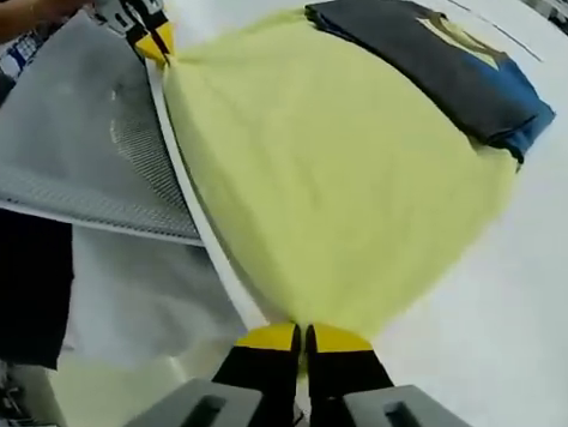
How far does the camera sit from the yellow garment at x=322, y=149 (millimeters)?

168

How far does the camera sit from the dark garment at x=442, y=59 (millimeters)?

203

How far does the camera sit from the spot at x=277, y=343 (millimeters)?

93

